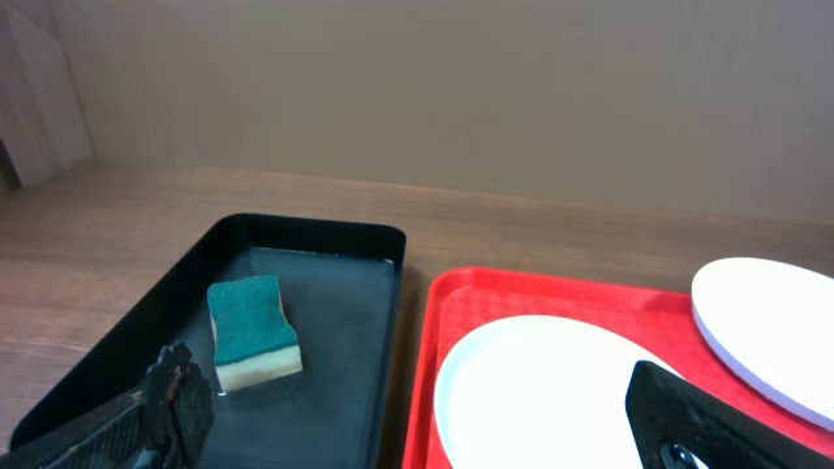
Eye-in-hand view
> how far is the hand from the bin seen at <342, 327> at the finger tips
Answer in m. Leave out the unit.
0.264
